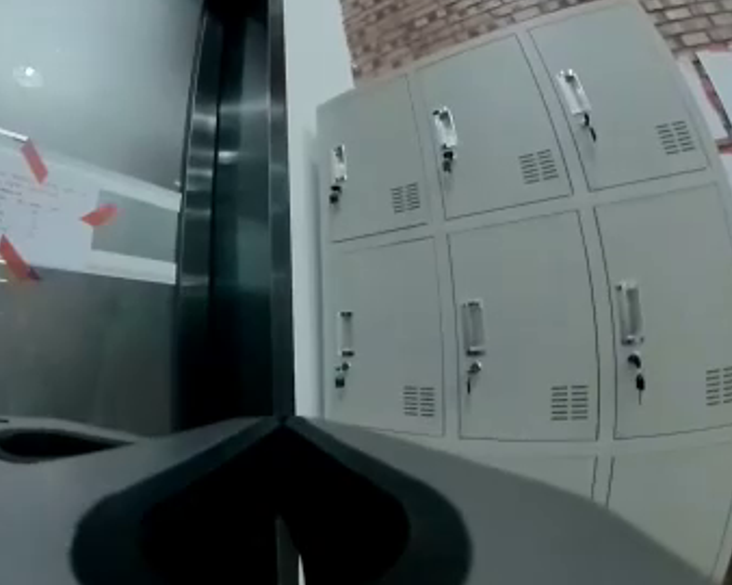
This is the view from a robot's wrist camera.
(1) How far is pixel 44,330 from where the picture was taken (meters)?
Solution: 0.42 m
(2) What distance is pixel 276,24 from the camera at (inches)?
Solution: 30 in
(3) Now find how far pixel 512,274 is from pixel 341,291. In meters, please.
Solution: 0.38 m
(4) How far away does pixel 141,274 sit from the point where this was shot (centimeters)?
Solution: 60 cm
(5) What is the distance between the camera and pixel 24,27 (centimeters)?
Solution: 32 cm
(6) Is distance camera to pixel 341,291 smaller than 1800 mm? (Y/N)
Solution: Y
